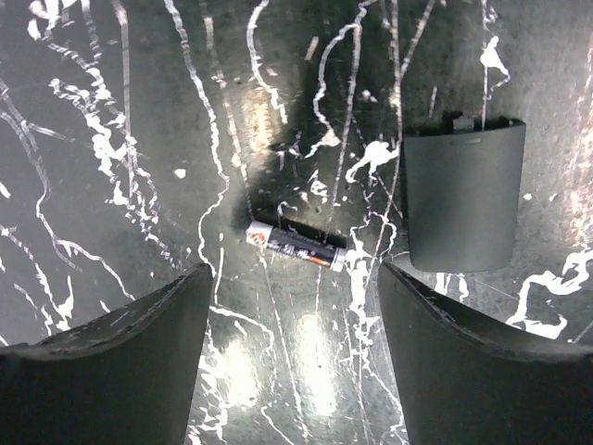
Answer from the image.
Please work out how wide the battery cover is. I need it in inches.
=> 1.6
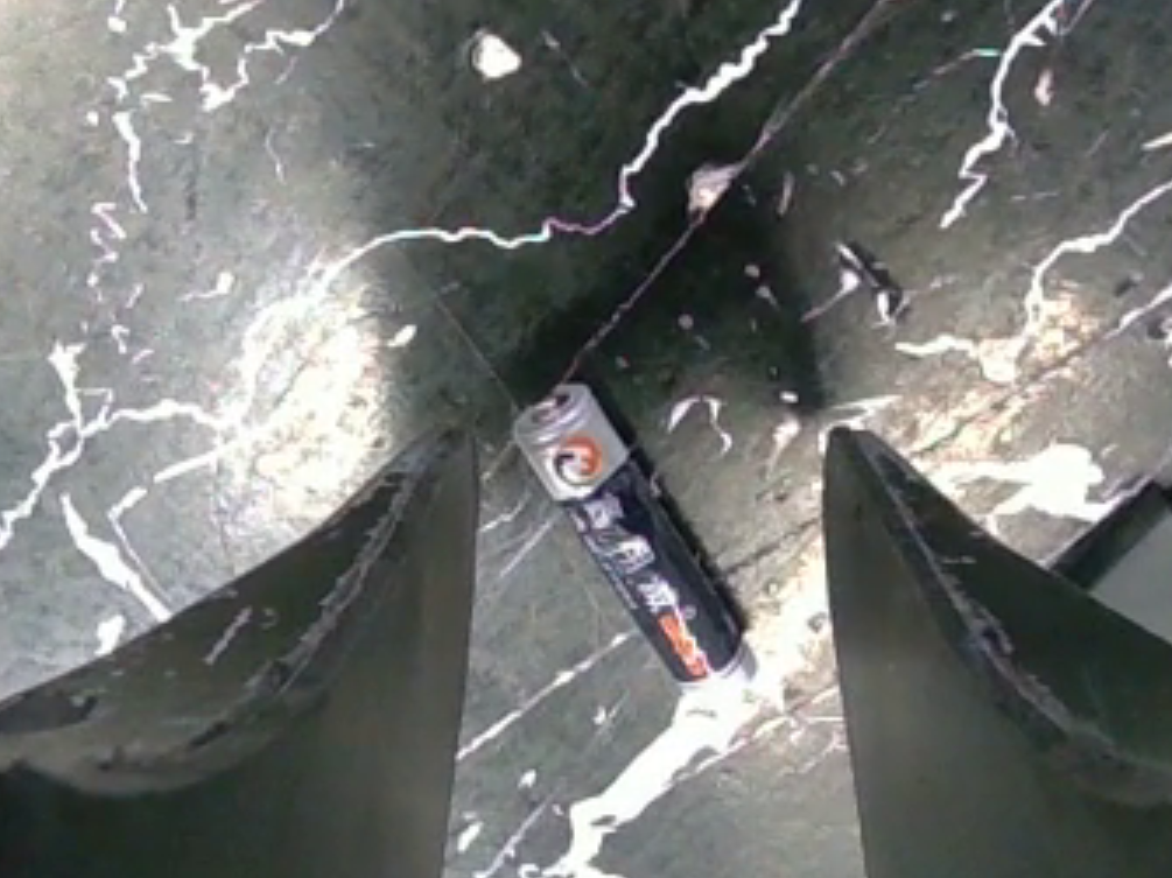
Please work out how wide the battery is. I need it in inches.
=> 0.4
